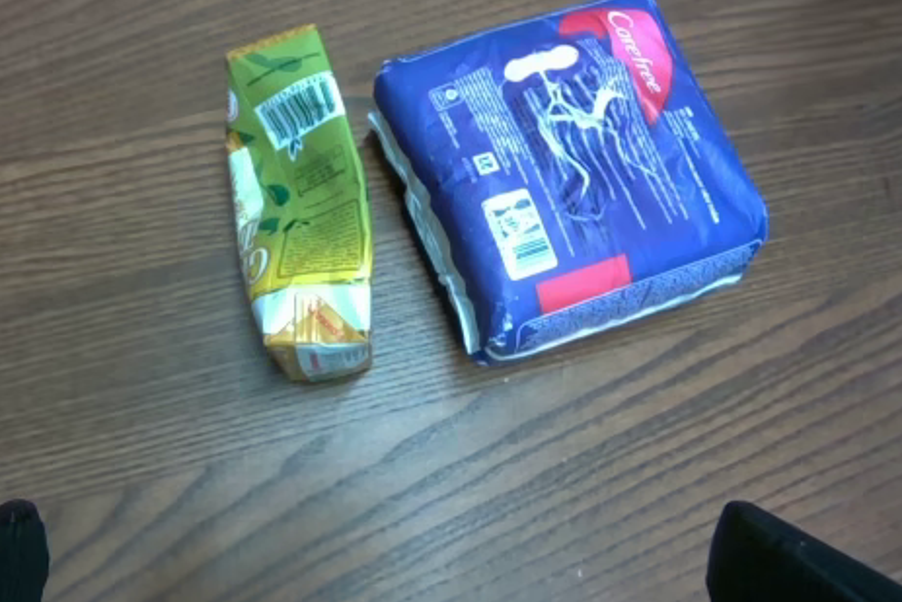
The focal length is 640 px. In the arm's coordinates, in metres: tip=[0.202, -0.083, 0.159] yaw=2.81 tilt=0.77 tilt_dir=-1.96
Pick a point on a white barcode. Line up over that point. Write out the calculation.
White barcode: at (513, 217)
Where the gripper would land: (337, 522)
Error right in the image ≈ 0.062 m
Error up in the image ≈ 0.110 m
Image right, in the arm's axes = (cos(yaw), sin(yaw)) = (cos(2.81), sin(2.81)) = (-0.946, 0.326)
Image up, in the arm's axes = (-sin(yaw), cos(yaw)) = (-0.326, -0.946)
Move = error right × image right + error up × image up = 0.062 × (-0.946, 0.326) + 0.110 × (-0.326, -0.946) = (-0.095, -0.084) m
Target = tip + move = (0.202, -0.083) + (-0.095, -0.084) = (0.107, -0.167) m
Distance to move = √((-0.095)² + (-0.084)²) = 0.127 m
Lined up to begin with (within 0.02 m)? 0.127 ≥ 0.02, so no
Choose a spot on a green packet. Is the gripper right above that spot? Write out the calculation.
Green packet: at (297, 174)
Where the gripper would land: (337, 522)
Error right in the image ≈ -0.019 m
Error up in the image ≈ 0.126 m
Image right, in the arm's axes = (cos(yaw), sin(yaw)) = (cos(2.81), sin(2.81)) = (-0.946, 0.326)
Image up, in the arm's axes = (-sin(yaw), cos(yaw)) = (-0.326, -0.946)
Move = error right × image right + error up × image up = -0.019 × (-0.946, 0.326) + 0.126 × (-0.326, -0.946) = (-0.023, -0.125) m
Target = tip + move = (0.202, -0.083) + (-0.023, -0.125) = (0.179, -0.208) m
Distance to move = √((-0.023)² + (-0.125)²) = 0.127 m
Lined up (within 0.02 m)? 0.127 ≥ 0.02, so no
